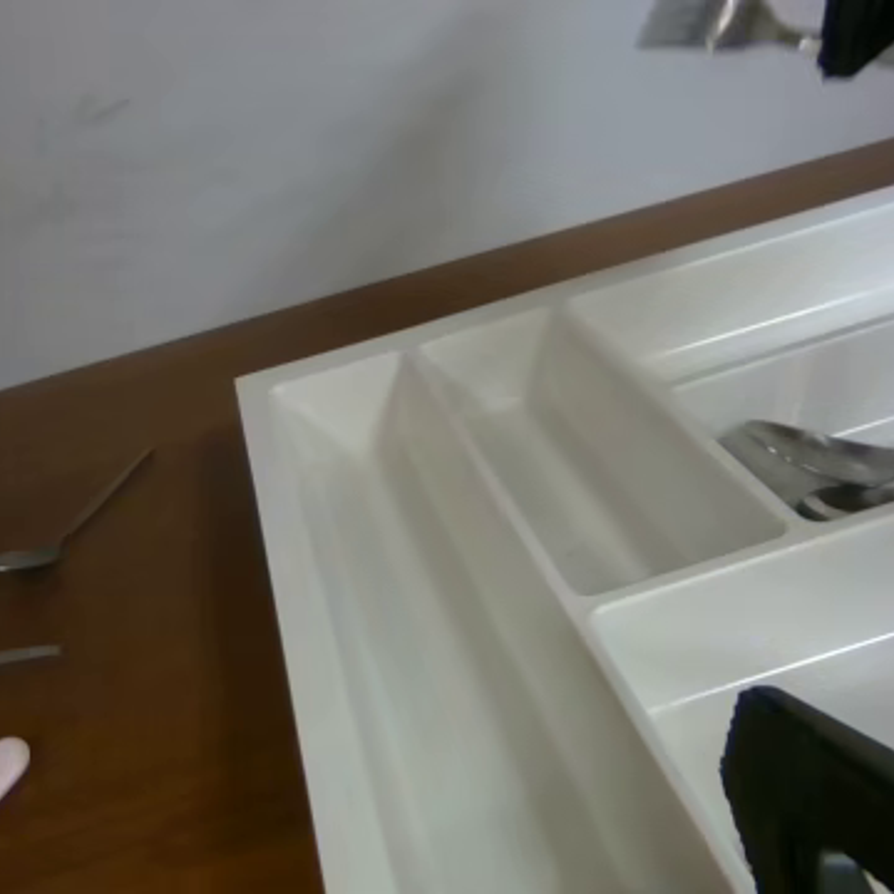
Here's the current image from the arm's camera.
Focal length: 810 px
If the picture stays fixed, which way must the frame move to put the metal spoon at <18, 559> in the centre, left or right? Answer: left
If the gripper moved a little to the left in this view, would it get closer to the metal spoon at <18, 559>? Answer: yes
